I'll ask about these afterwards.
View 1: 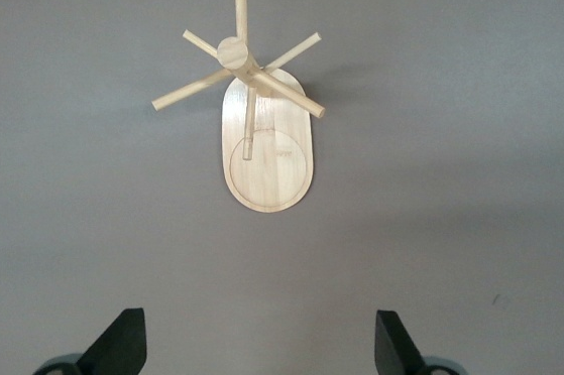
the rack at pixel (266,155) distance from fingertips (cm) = 45
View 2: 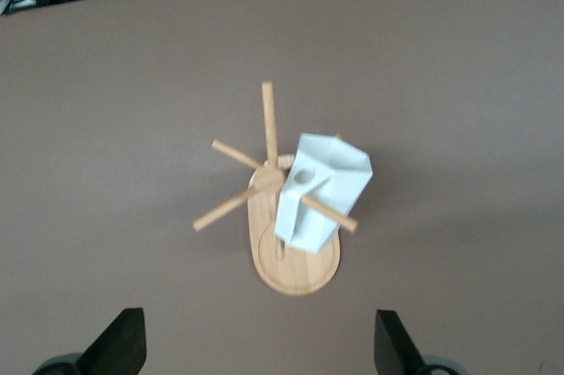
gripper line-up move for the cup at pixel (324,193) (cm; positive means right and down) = +5, -4
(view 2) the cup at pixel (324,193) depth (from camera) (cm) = 37
